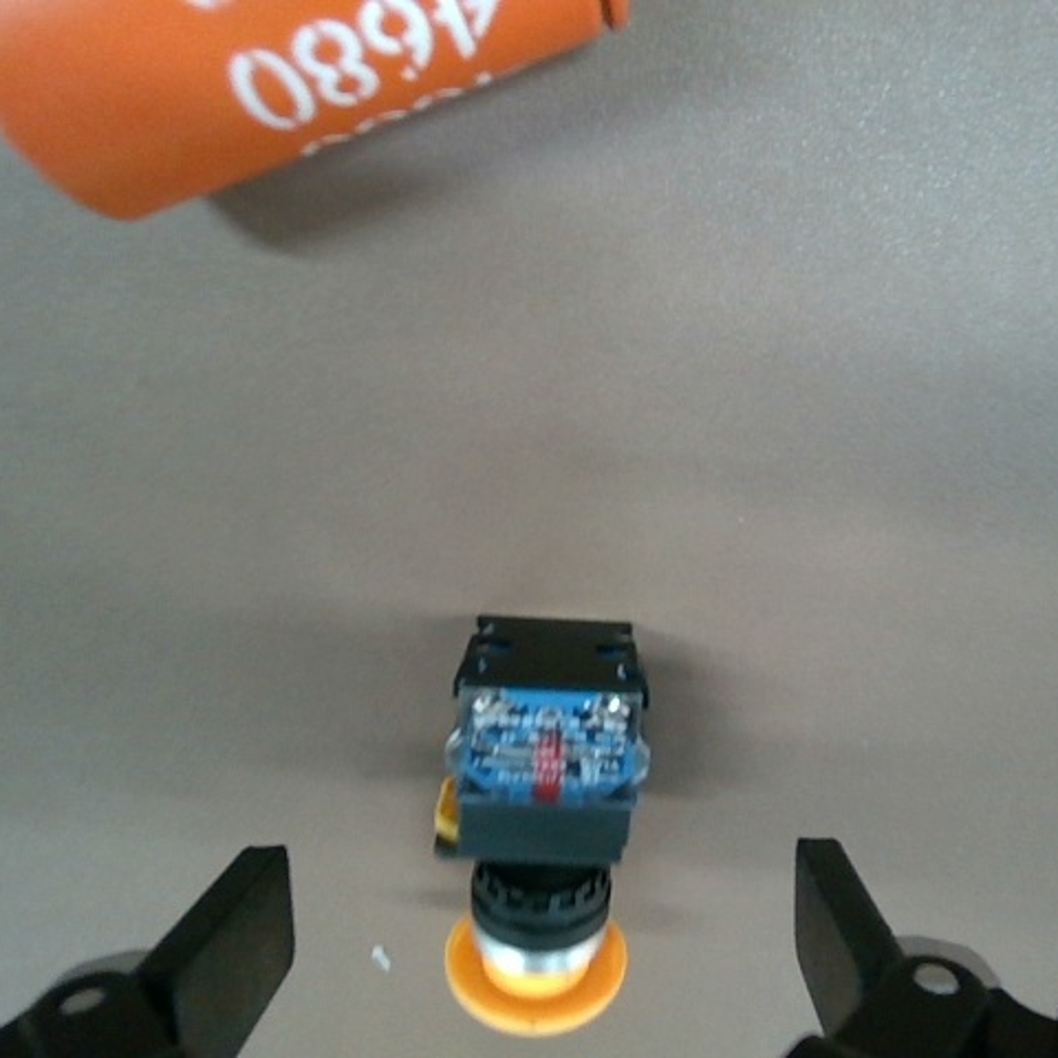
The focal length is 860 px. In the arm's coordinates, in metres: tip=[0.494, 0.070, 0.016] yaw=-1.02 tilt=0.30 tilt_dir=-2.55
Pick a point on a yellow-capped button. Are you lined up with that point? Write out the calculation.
Yellow-capped button: pixel (547, 761)
Going straight down, the gripper lands at: (548, 860)
Offset right in the image ≈ 0.000 m
Offset up in the image ≈ 0.023 m
Image right, in the arm's axes = (cos(yaw), sin(yaw)) = (cos(-1.02), sin(-1.02)) = (0.523, -0.852)
Image up, in the arm's axes = (-sin(yaw), cos(yaw)) = (0.852, 0.523)
Move = offset right * image right + offset up * image up = 0.000 * (0.523, -0.852) + 0.023 * (0.852, 0.523) = (0.020, 0.012) m
Goal = tip + move = (0.494, 0.070) + (0.020, 0.012) = (0.514, 0.082) m
Length of the move = sqrt(0.020^2 + 0.012^2) = 0.023 m
Lined up (within 0.02 m)? 0.023 >= 0.02, so no
